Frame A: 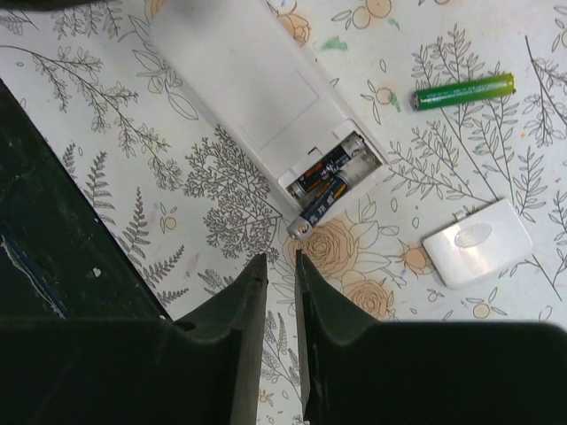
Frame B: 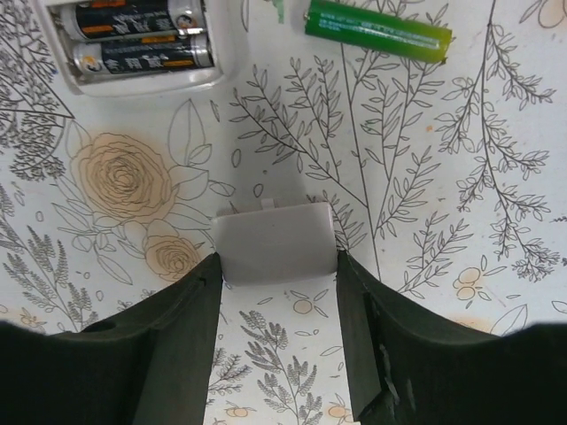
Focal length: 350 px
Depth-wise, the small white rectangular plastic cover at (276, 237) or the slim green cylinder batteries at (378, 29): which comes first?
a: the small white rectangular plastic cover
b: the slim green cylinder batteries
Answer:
b: the slim green cylinder batteries
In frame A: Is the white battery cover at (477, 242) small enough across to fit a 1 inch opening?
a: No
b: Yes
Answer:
a: No
